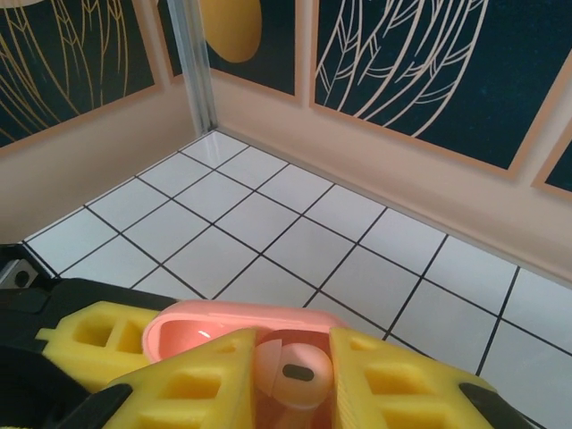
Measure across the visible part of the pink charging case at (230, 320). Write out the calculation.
Actual span ~ 4.4 cm
Endpoints: (143, 336), (305, 308)
Span in the image = sqrt((305 - 143)**2 + (336 - 308)**2) = 164 px
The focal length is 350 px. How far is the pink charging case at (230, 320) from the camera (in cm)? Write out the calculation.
Depth = focal length * actual span / span in the image = 350 * 4.4 / 164 = 9.4 cm
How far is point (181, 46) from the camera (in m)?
0.673
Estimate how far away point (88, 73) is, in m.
0.571
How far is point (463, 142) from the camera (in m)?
0.473
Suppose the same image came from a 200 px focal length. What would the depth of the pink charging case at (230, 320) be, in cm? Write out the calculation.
Depth = focal length * actual span / span in the image = 200 * 4.4 / 164 = 5.4 cm
